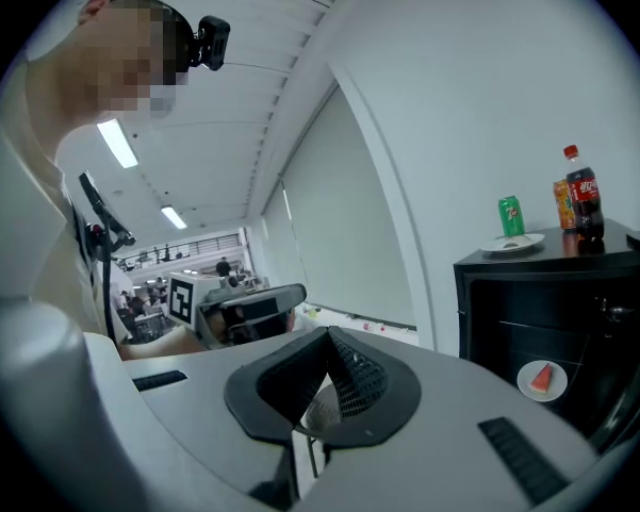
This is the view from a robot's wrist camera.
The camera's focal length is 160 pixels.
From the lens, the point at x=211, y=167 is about 83 inches away.
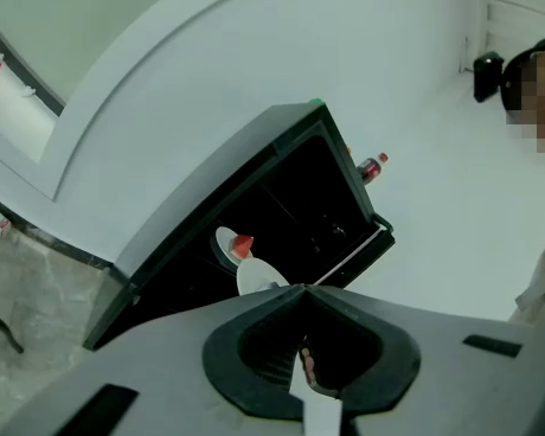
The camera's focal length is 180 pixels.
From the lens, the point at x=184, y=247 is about 13 inches away.
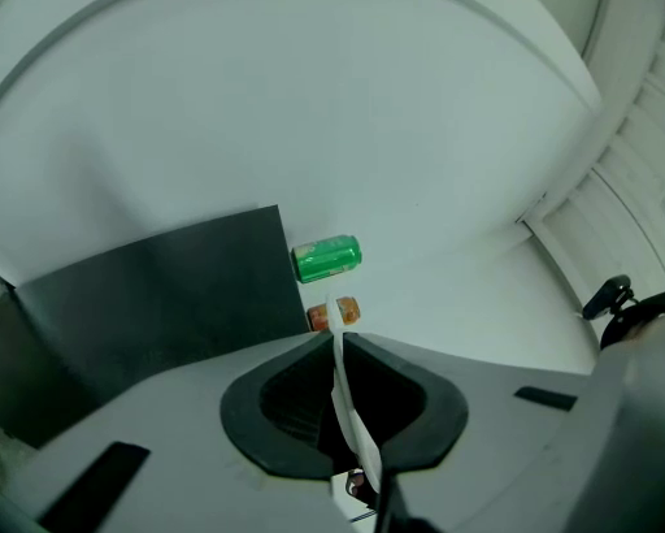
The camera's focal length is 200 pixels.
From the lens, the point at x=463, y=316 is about 34 inches away.
